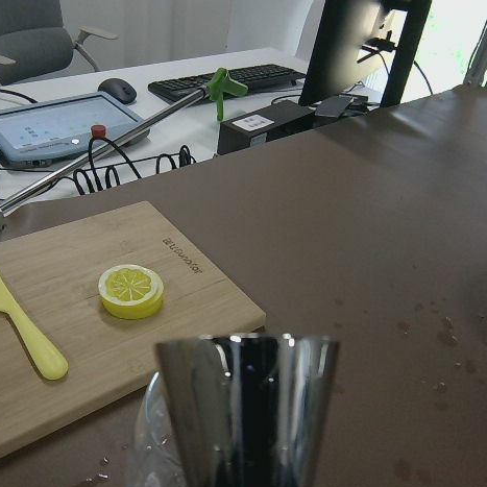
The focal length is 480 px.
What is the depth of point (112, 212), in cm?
60.4
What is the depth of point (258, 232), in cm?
62.6
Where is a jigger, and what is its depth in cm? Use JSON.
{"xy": [248, 395], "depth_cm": 11.2}
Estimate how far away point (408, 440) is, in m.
0.409
